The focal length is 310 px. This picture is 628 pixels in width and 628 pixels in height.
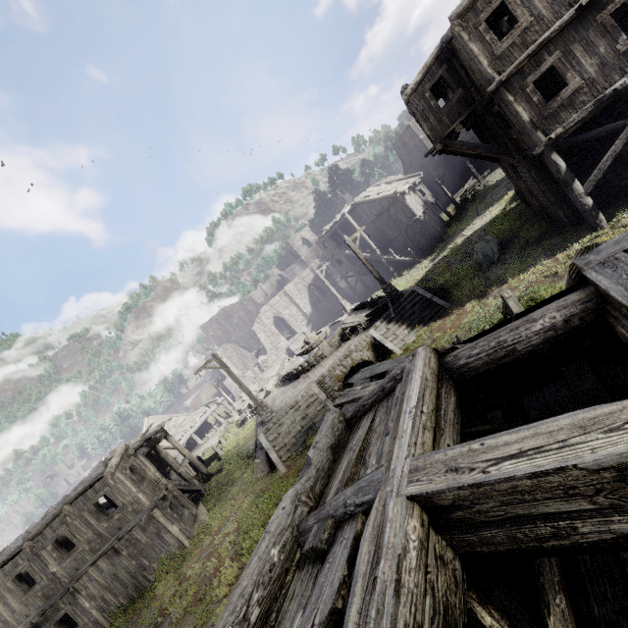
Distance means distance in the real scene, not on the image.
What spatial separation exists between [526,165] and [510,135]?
1.51 metres

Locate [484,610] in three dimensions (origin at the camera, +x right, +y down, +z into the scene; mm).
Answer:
(1515, 2642, 2795)

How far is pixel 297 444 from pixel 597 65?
1842 centimetres

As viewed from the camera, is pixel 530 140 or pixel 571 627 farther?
pixel 530 140

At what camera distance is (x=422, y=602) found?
84.6 inches

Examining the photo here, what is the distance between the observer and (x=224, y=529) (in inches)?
552

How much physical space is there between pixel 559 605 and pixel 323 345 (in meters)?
16.3

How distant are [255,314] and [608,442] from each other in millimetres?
61625

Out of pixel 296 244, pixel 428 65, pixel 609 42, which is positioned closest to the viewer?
pixel 609 42

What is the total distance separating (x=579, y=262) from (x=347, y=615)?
4.36m

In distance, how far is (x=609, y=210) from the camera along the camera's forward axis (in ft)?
40.2

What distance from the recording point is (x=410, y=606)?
207 cm

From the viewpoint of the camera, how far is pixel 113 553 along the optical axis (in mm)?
14617

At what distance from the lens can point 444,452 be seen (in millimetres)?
2787

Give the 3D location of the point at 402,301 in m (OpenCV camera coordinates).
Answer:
(5.06, -0.70, 17.88)

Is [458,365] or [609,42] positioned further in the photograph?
[609,42]

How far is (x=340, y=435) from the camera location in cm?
555

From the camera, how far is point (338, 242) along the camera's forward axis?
41781 mm

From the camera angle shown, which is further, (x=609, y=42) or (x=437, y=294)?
(x=437, y=294)

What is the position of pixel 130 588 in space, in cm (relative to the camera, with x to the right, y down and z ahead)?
(-852, 1277, 1462)

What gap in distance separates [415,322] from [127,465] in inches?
654

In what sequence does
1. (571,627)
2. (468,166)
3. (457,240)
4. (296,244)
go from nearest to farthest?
(571,627), (457,240), (468,166), (296,244)

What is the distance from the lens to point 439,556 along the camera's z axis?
2.55 metres
